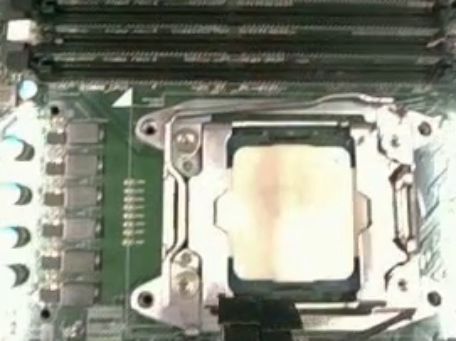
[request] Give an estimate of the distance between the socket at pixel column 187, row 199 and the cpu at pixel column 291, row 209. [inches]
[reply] About 1.4 in
